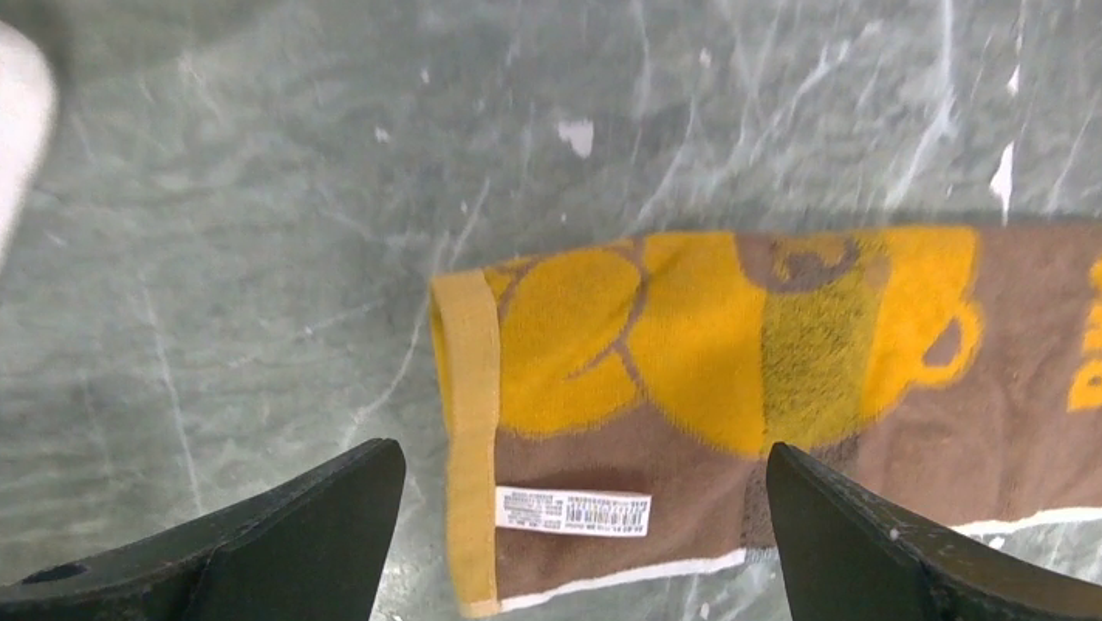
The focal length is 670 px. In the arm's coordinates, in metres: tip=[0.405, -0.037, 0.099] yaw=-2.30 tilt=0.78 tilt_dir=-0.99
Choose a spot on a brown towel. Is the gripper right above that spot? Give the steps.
Brown towel: pixel (1039, 449)
Where the gripper would land: (536, 397)
Gap right in the image ≈ 0.225 m
Gap up in the image ≈ -0.033 m
Image right, in the arm's axes = (cos(yaw), sin(yaw)) = (cos(-2.30), sin(-2.30)) = (-0.666, -0.746)
Image up, in the arm's axes = (-sin(yaw), cos(yaw)) = (0.746, -0.666)
Move = gap right × image right + gap up × image up = 0.225 × (-0.666, -0.746) + (-0.033) × (0.746, -0.666) = (-0.174, -0.146) m
New position = tip + move = (0.405, -0.037) + (-0.174, -0.146) = (0.231, -0.183) m
Distance to move = √((-0.174)² + (-0.146)²) = 0.227 m
Lined up (within 0.02 m)? 0.227 ≥ 0.02, so no
